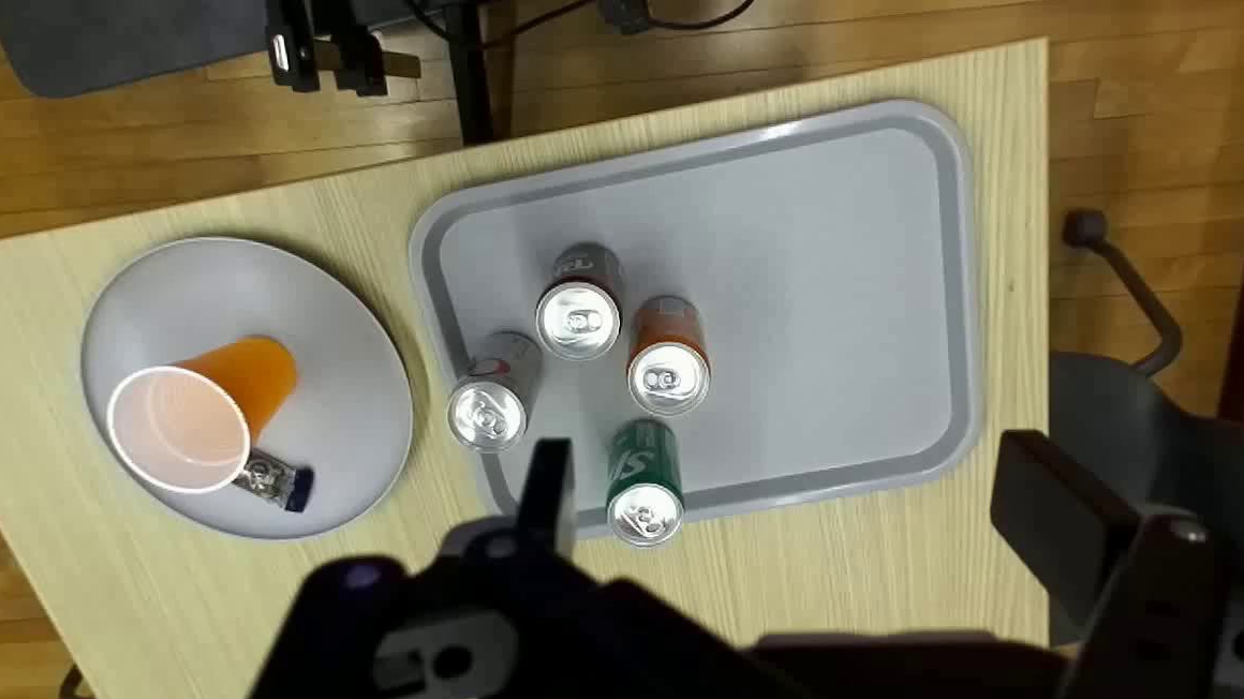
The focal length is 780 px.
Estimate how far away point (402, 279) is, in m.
0.606
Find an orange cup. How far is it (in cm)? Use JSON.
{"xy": [194, 405], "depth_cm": 53.8}
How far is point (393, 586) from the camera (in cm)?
10.4
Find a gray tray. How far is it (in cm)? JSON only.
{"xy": [795, 221], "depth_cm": 58.1}
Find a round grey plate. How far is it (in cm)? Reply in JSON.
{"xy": [213, 291], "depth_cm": 60.7}
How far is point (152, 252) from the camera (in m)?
0.586
